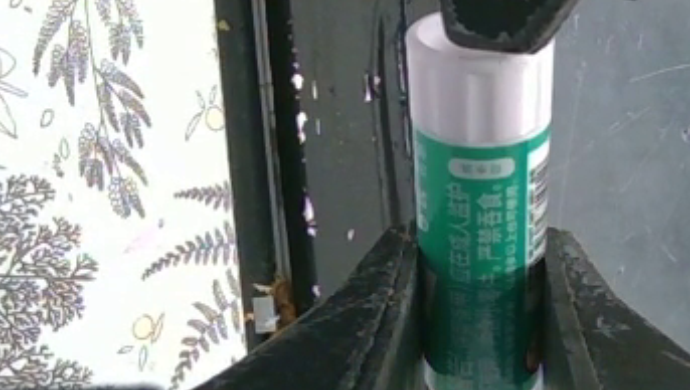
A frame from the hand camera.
<question>Check whether the distance from the camera to the spot at <59, 324> is below 15 centimeters.</question>
<answer>nope</answer>
<question>camera distance: the spot at <105, 312> less than the spot at <582, 350>?</question>
<answer>nope</answer>
<question>Depth estimate for the spot at <351, 17>, please. Report lengths in centimeters. A rough figure will do. Use a full sentence.</question>
<answer>Along the camera's viewing axis, the spot at <351, 17> is 35 centimeters out.</answer>
